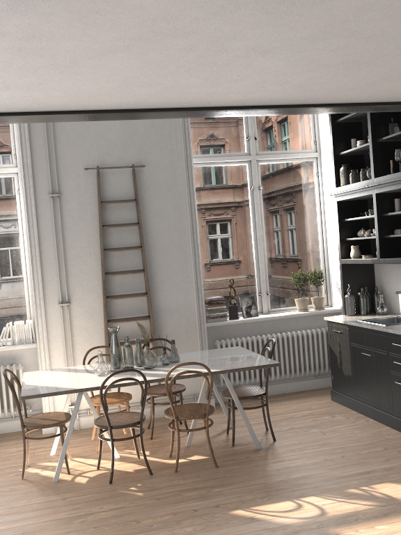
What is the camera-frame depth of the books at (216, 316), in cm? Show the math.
Edge pixels: (206, 316), (227, 316)
Actual size across the view: about 25.0 cm
Size in pixels = 227 - 206 = 21 px
Focal length: about 620 px
Depth = focal length * actual size / size in pixels = 620 * 25.0 / 21 = 738.1 cm
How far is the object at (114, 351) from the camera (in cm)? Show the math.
Edge pixels: (113, 326), (117, 370)
Actual size across the view: about 40.2 cm
Size in pixels = sqrt((117 - 113)^2 + (370 - 326)^2) = 44 px
Depth = focal length * actual size / size in pixels = 620 * 40.2 / 44 = 566.5 cm
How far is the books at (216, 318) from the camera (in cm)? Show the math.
Edge pixels: (206, 319), (227, 317)
Actual size across the view: about 25.6 cm
Size in pixels = sqrt((227 - 206)^2 + (319 - 317)^2) = 21 px
Depth = focal length * actual size / size in pixels = 620 * 25.6 / 21 = 755.8 cm
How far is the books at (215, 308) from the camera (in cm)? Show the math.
Edge pixels: (205, 308), (226, 307)
Actual size across the view: about 25.7 cm
Size in pixels = sqrt((226 - 205)^2 + (308 - 307)^2) = 21 px
Depth = focal length * actual size / size in pixels = 620 * 25.7 / 21 = 758.8 cm
